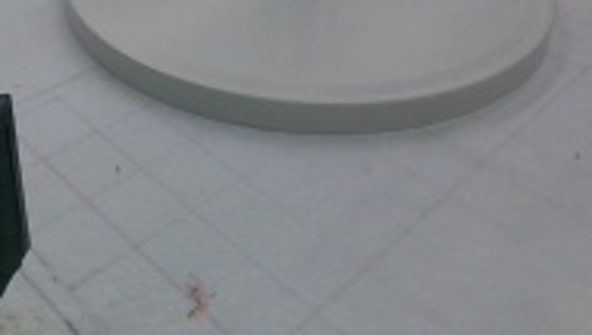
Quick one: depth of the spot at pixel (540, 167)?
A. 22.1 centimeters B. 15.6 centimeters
A
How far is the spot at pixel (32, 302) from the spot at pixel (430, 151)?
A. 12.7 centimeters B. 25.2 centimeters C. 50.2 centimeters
A
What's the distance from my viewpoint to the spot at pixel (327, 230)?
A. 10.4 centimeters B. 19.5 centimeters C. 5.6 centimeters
B
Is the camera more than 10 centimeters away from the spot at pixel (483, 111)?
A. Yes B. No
A
